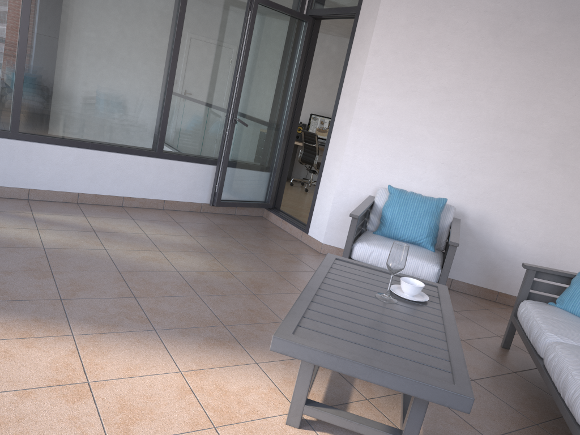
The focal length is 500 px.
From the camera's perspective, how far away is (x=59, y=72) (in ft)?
13.9

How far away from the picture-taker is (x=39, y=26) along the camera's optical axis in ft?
13.3

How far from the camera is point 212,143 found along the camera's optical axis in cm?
512

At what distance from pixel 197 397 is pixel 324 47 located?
26.2 feet

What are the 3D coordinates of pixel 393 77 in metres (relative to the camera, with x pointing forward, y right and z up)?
(4.29, 0.88, 1.19)

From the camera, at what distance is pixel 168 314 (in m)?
2.82

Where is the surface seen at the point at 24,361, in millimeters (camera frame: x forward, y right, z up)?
(2118, -1119, -608)

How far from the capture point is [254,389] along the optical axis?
2.29 m

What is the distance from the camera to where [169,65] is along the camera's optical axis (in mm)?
4668

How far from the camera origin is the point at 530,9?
3967 mm

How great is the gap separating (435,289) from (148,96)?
127 inches

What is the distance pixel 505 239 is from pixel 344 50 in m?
5.75

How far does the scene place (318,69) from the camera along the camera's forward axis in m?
9.17

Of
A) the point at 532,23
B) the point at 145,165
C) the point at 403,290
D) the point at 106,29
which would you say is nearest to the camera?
the point at 403,290

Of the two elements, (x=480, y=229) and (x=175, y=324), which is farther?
(x=480, y=229)

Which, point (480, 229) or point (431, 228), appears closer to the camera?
point (431, 228)

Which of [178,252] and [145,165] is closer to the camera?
[178,252]

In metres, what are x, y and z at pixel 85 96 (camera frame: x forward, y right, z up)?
(4.38, -1.78, 1.06)

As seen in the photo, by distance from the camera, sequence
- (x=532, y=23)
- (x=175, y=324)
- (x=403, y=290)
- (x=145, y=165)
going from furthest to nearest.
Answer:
1. (x=145, y=165)
2. (x=532, y=23)
3. (x=175, y=324)
4. (x=403, y=290)

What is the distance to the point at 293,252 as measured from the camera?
14.8 feet

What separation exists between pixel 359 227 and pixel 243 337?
1756 millimetres

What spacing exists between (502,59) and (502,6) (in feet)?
1.35

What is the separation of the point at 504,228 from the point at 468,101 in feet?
3.67
